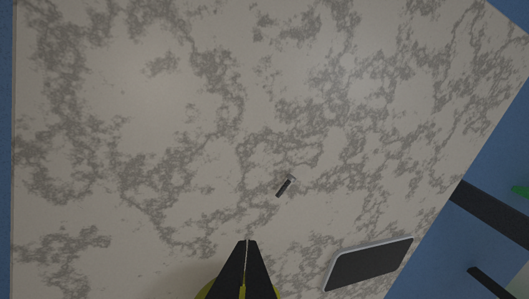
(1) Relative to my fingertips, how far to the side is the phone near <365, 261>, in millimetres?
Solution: 149 millimetres right or so.
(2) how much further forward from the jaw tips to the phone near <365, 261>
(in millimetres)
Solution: Looks like 211 millimetres.
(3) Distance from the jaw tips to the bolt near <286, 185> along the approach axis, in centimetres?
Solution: Estimated 11.5 centimetres.
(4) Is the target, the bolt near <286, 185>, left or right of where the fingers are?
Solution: Going by the photo, right.
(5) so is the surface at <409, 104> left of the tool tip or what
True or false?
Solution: False.
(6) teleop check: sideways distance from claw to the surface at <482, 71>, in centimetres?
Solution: Looks like 25.4 centimetres right.
